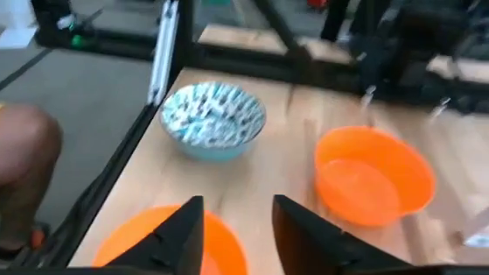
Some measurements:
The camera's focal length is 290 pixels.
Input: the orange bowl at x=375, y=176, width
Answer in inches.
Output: That'd be about 4.7 in.
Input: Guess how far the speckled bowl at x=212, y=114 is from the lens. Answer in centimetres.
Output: That's 38.2 cm.
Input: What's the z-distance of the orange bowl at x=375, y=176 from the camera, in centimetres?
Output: Roughly 34.3 cm.
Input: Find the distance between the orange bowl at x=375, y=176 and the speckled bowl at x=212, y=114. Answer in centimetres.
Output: Straight line: 21.7 cm.
